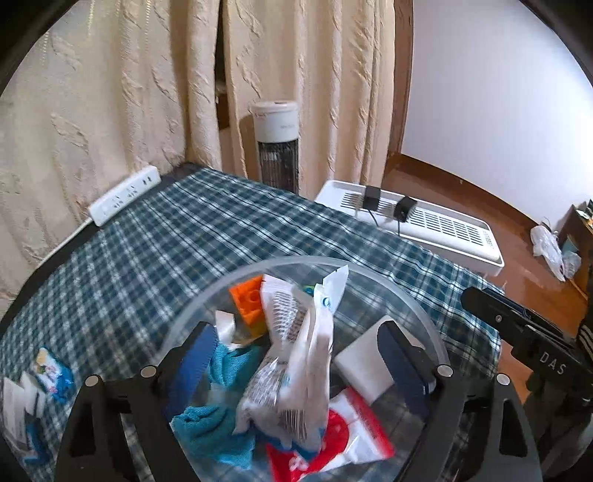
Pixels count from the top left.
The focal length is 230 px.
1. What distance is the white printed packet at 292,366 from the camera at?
About 12.1 cm.
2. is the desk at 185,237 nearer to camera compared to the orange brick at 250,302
No.
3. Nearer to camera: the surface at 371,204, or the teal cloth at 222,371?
The teal cloth at 222,371.
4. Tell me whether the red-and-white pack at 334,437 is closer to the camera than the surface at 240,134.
Yes.
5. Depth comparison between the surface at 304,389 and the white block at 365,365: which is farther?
The white block at 365,365.
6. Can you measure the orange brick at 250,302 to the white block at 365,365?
About 9.9 cm.
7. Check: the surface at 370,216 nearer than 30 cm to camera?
No.
